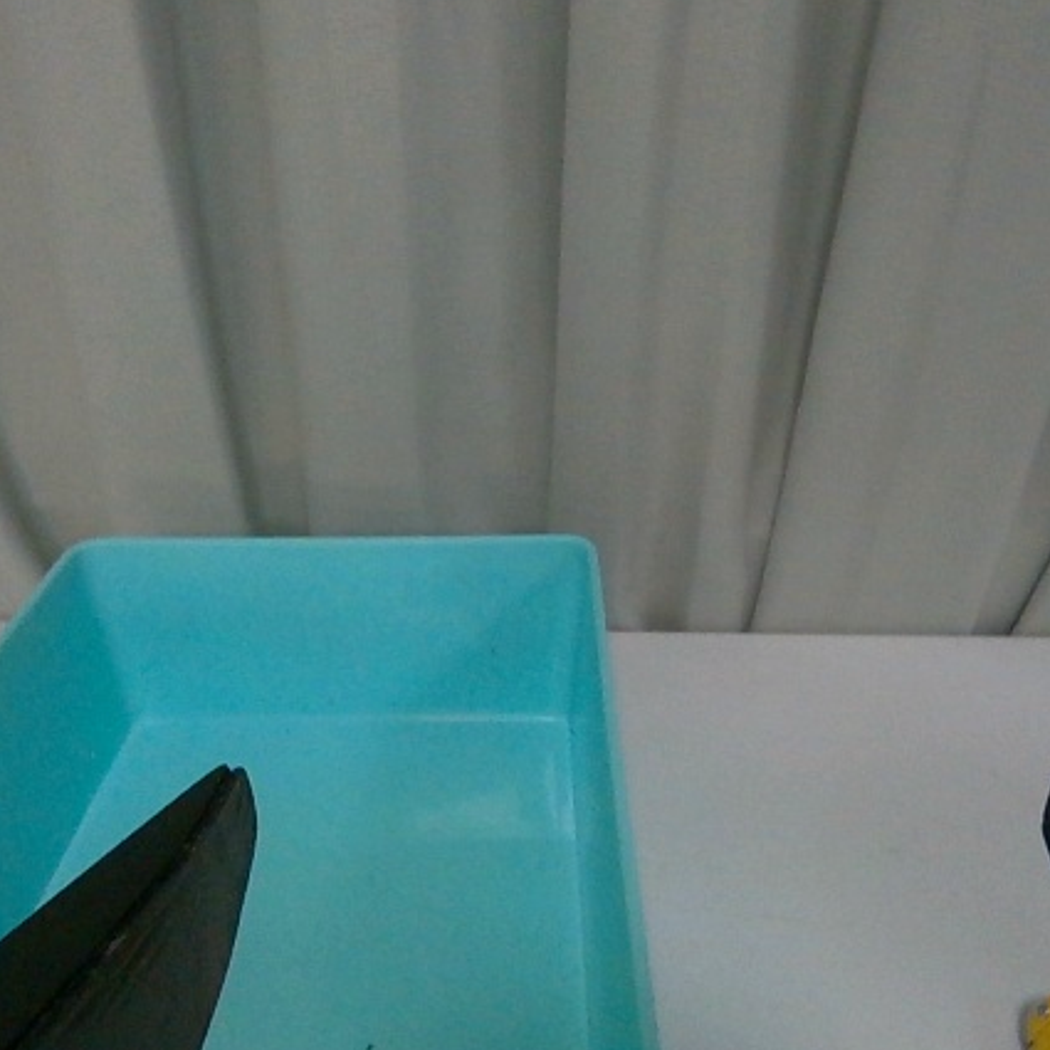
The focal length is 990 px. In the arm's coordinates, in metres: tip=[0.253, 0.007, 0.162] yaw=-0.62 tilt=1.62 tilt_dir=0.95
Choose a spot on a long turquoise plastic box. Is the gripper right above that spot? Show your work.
Long turquoise plastic box: pixel (438, 984)
Going straight down, the gripper lands: below the image
Error right in the image: about -0.042 m
Error up in the image: about 0.174 m
Image right, in the arm's axes = (cos(yaw), sin(yaw)) = (cos(-0.62), sin(-0.62)) = (0.814, -0.581)
Image up, in the arm's axes = (-sin(yaw), cos(yaw)) = (0.581, 0.814)
Move = error right * image right + error up * image up = -0.042 * (0.814, -0.581) + 0.174 * (0.581, 0.814) = (0.067, 0.166) m
Goal = tip + move = (0.253, 0.007) + (0.067, 0.166) = (0.320, 0.173) m
Distance to move = sqrt(0.067^2 + 0.166^2) = 0.179 m
Lined up (within 0.02 m)? 0.179 >= 0.02, so no
